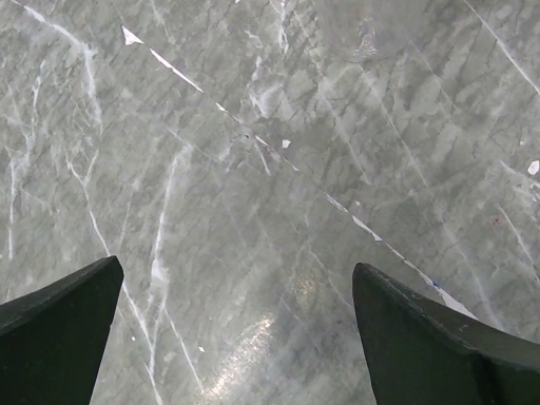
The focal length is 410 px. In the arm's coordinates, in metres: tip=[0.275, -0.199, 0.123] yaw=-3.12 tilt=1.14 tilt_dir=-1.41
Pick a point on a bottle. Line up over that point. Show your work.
Bottle: at (369, 4)
Going straight down, the gripper lands at: (294, 291)
Gap right in the picture ≈ 0.055 m
Gap up in the picture ≈ 0.187 m
Picture right, in the arm's axes = (cos(yaw), sin(yaw)) = (cos(-3.12), sin(-3.12)) = (-1.000, -0.022)
Picture up, in the arm's axes = (-sin(yaw), cos(yaw)) = (0.022, -1.000)
Move = gap right × picture right + gap up × picture up = 0.055 × (-1.000, -0.022) + 0.187 × (0.022, -1.000) = (-0.051, -0.188) m
New position = tip + move = (0.275, -0.199) + (-0.051, -0.188) = (0.224, -0.387) m
Distance to move = √((-0.051)² + (-0.188)²) = 0.195 m
Lined up already (within 0.02 m)? 0.195 ≥ 0.02, so no
